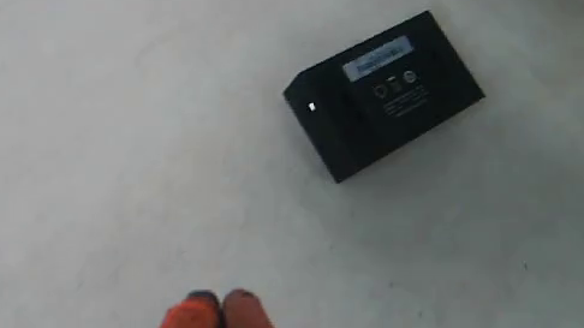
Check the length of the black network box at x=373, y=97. Approx. 8.3 centimetres
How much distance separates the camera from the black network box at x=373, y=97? Approx. 26.7 centimetres
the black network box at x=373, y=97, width Approx. 4.9 centimetres
